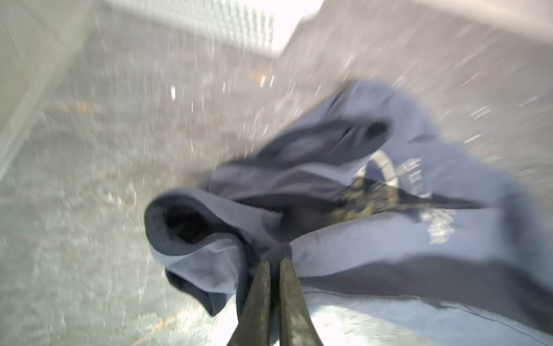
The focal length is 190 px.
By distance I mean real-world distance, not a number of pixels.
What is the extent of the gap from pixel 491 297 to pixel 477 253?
48 millimetres

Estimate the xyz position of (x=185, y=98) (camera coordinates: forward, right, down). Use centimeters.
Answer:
(28.2, -13.2, -9.4)

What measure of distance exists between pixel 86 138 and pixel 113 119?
0.127ft

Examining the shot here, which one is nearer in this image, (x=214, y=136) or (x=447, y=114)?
(x=214, y=136)

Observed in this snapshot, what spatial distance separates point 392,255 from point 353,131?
15.6 centimetres

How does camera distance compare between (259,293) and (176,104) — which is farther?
(176,104)

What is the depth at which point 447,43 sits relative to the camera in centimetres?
36.6

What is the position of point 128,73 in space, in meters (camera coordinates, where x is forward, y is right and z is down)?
(0.282, -0.215, -0.128)

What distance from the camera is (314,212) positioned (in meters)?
0.238

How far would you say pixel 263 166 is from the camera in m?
0.257

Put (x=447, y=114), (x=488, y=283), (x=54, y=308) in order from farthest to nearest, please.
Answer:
(x=447, y=114) > (x=488, y=283) > (x=54, y=308)

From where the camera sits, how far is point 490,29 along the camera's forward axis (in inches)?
15.31

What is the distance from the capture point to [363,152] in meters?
0.256

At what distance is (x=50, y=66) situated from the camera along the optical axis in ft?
0.894

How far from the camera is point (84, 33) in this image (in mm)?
291

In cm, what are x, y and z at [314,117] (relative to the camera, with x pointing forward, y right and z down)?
(28.9, 5.9, -6.9)

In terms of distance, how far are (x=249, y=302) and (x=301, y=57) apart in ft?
1.105

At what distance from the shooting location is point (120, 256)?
0.225 metres

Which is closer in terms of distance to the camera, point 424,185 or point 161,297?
point 161,297

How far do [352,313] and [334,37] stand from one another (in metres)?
0.394

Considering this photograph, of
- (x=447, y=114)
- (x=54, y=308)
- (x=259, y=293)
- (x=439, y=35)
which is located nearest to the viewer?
(x=259, y=293)

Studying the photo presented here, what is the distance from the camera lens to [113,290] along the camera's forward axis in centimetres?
21.6

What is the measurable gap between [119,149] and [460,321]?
1.450ft
